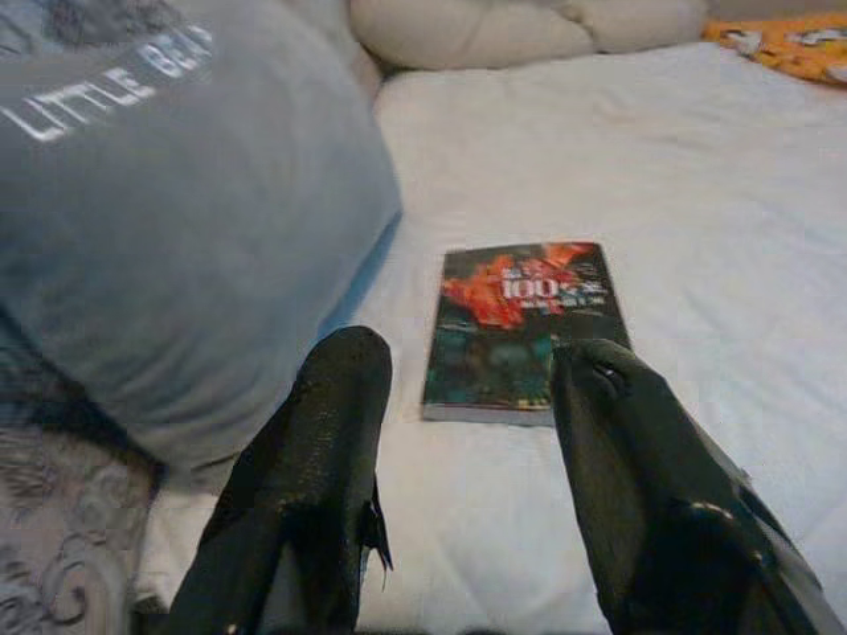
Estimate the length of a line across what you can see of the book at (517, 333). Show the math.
Physical span ≈ 14.6 cm
Endpoints: (434, 333), (626, 333)
Apparent span = 626 - 434 = 192 px
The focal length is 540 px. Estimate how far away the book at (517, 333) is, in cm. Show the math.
Depth = focal length × physical span / apparent span = 540 × 14.6 / 192 = 41.1 cm
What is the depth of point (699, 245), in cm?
52.2
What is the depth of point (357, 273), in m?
0.488
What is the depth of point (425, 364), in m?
0.414
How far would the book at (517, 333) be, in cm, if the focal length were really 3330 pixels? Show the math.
Depth = focal length × physical span / apparent span = 3330 × 14.6 / 192 = 253.2 cm
